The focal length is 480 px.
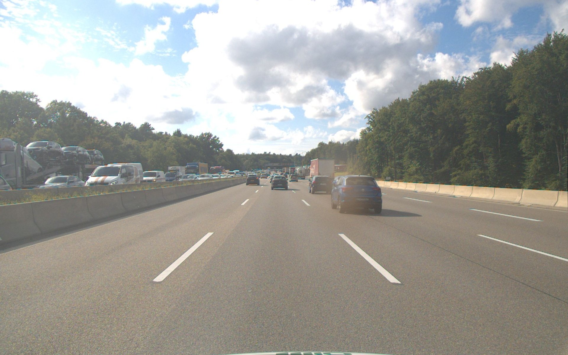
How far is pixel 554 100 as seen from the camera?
73009 mm

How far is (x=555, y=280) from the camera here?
7.15 m

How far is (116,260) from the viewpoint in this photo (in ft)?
28.6

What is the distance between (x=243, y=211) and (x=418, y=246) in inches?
433

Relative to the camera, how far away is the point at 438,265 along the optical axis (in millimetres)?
8306

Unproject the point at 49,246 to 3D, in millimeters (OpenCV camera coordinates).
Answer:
(-5168, 1474, 10326)

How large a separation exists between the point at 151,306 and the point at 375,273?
3547mm

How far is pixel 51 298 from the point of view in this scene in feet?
19.8

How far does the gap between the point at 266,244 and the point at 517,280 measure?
210 inches

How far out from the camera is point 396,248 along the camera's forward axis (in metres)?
10.3

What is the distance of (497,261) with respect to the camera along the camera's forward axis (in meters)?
8.74

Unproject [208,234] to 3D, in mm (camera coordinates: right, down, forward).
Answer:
(-2085, 1477, 12350)

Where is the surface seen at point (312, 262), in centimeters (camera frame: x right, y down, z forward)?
(44, 151, 862)

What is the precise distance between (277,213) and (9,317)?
14.5 metres

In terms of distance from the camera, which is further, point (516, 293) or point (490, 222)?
point (490, 222)

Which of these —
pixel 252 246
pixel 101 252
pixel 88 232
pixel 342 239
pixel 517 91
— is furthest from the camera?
pixel 517 91

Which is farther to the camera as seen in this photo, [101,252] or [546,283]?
[101,252]

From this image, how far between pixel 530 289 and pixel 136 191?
1778 centimetres

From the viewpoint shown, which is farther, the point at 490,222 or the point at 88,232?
the point at 490,222

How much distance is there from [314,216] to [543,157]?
64946 millimetres

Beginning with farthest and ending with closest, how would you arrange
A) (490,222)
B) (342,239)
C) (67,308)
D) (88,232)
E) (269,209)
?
(269,209)
(490,222)
(88,232)
(342,239)
(67,308)

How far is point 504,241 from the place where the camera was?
1136cm

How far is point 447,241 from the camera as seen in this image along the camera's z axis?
1136 cm
